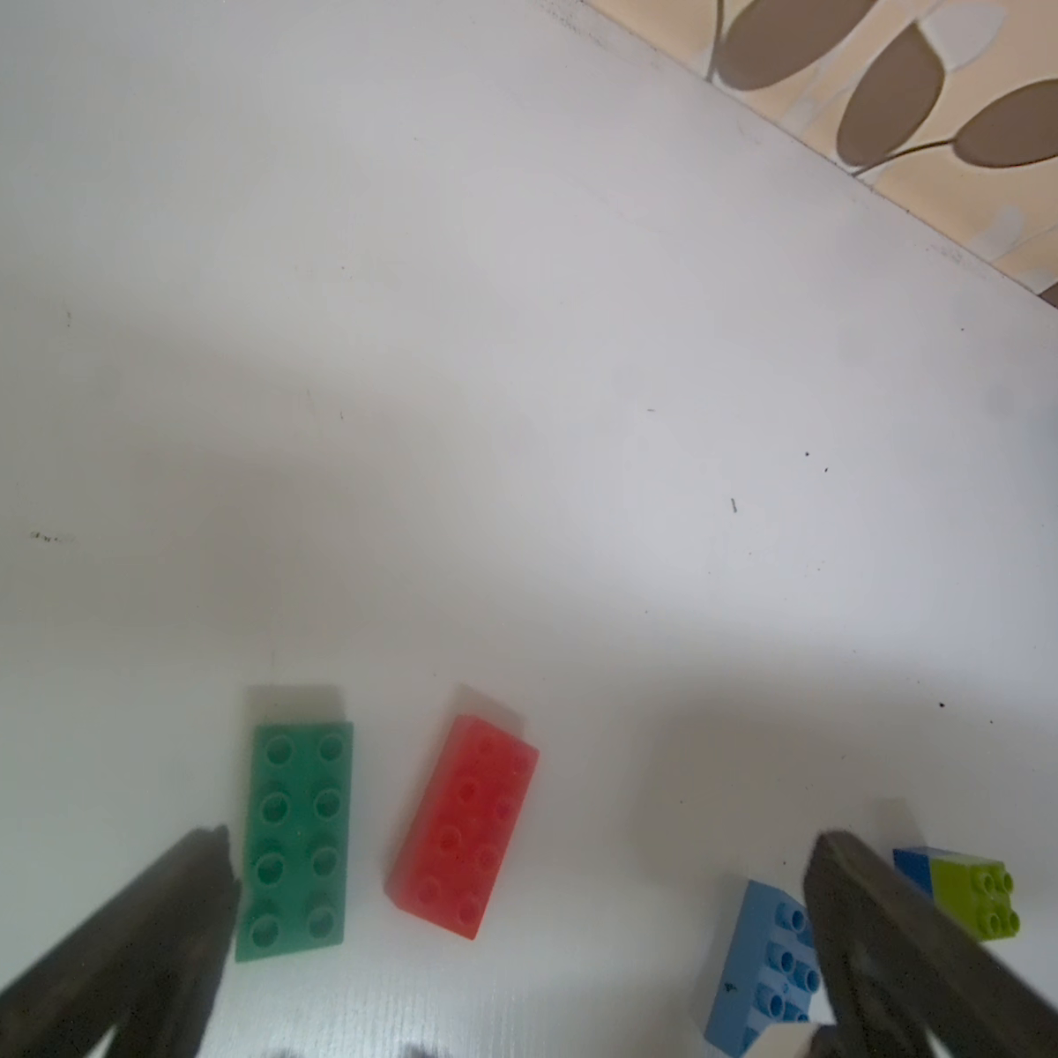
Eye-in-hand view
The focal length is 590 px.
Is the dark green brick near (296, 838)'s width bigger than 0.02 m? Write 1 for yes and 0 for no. 1
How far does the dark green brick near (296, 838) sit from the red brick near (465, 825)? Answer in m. 0.057 m
